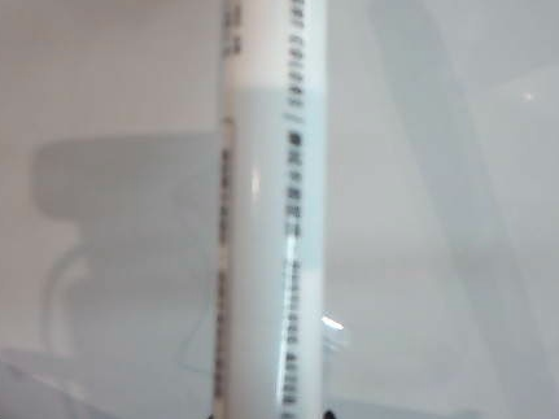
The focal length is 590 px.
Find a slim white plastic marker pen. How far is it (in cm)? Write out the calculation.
Position in the image: (266, 383)
Opposite edges: (222, 194), (323, 197)
Span in the image = √((323 − 222)² + (197 − 194)²) = 101 px
Real span ≈ 1.4 cm
Distance = focal length × real span / span in the image = 590 × 1.4 / 101 = 8.2 cm
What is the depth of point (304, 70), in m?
0.081
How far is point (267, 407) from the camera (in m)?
0.076
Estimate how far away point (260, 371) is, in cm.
7.6
